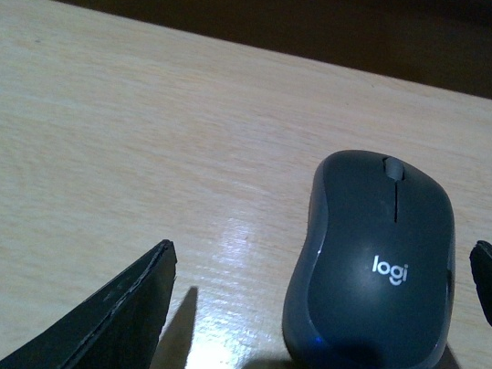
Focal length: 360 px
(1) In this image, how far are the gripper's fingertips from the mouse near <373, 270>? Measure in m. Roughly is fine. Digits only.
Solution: 0.02
